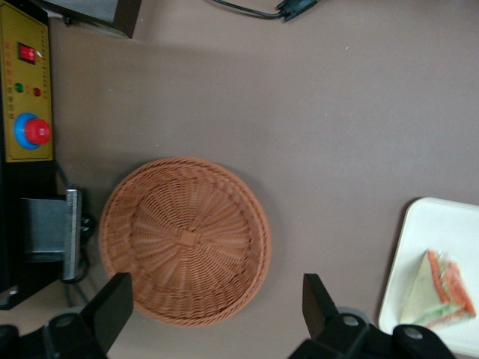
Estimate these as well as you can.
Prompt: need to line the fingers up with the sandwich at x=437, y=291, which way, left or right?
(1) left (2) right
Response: (2)

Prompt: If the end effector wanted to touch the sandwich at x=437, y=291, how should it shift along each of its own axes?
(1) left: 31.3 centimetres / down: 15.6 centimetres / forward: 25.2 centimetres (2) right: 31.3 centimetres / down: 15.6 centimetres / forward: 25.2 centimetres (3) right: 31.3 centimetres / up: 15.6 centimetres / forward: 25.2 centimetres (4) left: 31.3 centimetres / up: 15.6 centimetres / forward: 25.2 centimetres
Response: (2)

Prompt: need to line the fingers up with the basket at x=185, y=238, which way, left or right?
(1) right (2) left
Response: (2)

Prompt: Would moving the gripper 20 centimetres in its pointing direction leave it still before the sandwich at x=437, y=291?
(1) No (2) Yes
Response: (2)

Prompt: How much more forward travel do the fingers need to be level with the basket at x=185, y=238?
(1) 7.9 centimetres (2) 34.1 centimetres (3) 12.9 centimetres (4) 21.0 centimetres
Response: (2)

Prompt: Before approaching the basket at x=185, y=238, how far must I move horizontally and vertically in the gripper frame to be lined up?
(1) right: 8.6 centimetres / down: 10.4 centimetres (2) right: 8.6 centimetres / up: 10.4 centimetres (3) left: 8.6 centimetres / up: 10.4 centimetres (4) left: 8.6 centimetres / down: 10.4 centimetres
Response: (4)

